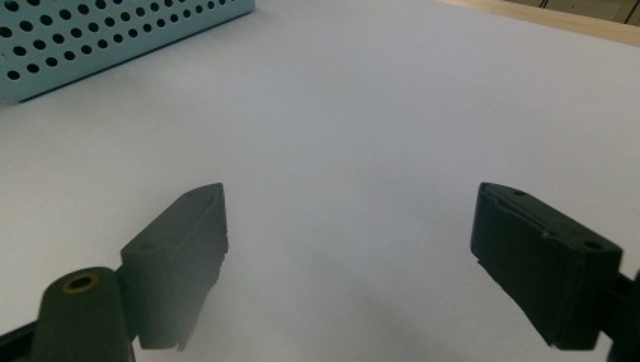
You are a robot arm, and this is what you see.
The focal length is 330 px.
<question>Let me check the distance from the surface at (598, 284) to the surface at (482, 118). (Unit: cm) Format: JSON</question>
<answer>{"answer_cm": 18.8}</answer>
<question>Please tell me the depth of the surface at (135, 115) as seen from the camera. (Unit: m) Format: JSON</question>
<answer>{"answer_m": 0.268}</answer>
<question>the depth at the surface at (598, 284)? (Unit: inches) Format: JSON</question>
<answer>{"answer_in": 2.6}</answer>
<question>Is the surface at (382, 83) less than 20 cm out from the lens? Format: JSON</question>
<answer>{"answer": false}</answer>
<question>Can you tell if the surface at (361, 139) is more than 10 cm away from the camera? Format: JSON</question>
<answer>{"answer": true}</answer>
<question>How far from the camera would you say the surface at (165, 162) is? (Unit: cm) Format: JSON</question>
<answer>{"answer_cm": 22.7}</answer>
